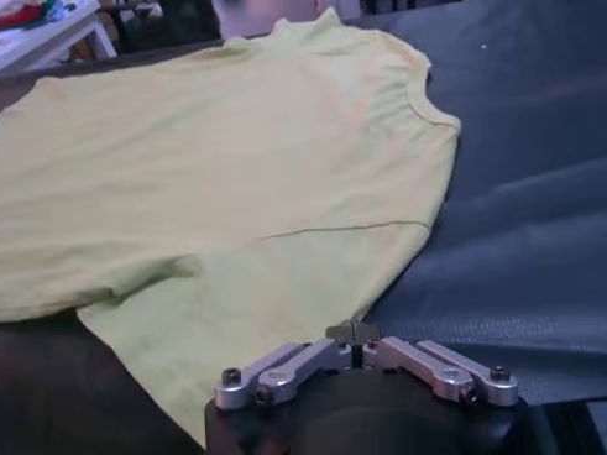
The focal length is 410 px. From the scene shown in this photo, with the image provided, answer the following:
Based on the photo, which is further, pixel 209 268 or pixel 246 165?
pixel 246 165

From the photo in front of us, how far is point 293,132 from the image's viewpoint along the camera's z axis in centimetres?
40.8

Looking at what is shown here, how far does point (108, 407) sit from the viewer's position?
0.24 metres

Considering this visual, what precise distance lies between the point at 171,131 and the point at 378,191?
262 mm

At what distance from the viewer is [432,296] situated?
24.2 cm

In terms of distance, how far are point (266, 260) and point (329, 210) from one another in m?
0.06

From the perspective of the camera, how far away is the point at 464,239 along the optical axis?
268 millimetres

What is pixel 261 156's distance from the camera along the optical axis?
0.39 m

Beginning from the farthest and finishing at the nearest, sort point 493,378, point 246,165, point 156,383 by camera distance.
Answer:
point 246,165, point 156,383, point 493,378

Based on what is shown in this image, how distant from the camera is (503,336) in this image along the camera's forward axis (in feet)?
0.70

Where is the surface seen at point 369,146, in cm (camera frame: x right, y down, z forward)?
(5.9, -7.3, 36.4)

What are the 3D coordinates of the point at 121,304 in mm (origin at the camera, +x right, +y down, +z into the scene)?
(-124, 53, 286)

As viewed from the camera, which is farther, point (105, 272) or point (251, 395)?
point (105, 272)

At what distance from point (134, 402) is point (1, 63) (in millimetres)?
960

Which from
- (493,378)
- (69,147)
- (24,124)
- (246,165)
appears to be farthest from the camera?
(24,124)

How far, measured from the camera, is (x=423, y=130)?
0.37m

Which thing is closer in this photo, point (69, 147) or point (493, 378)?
point (493, 378)

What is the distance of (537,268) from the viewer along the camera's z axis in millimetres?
239

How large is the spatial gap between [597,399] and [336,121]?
1.021 feet

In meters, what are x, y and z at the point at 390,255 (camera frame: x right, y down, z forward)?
(0.058, 0.019, 0.268)

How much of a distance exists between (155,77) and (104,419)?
0.49 metres

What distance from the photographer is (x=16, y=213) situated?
1.325 feet

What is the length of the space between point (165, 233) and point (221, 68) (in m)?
0.32
